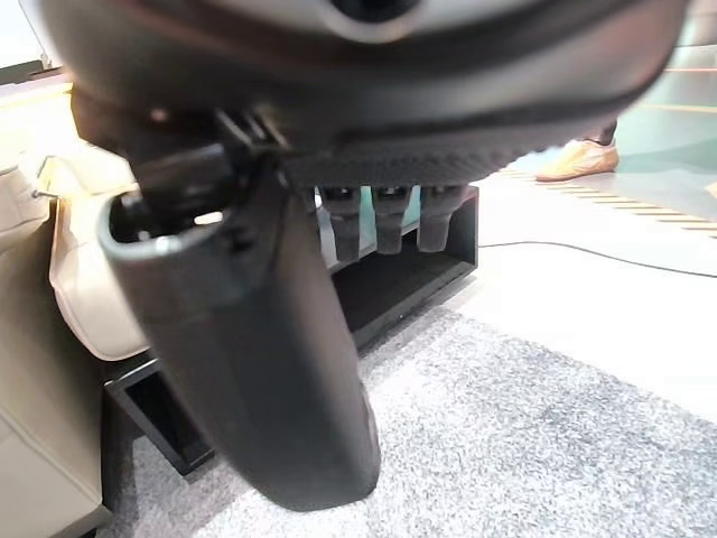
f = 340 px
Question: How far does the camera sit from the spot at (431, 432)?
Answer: It's 18.6 inches away.

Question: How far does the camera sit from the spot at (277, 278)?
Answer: It's 2.5 inches away.

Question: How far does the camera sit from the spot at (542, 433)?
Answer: It's 17.4 inches away.

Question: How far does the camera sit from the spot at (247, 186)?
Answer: It's 2.4 inches away.

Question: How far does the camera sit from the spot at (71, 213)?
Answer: It's 21.3 inches away.

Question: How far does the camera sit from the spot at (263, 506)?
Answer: It's 17.1 inches away.

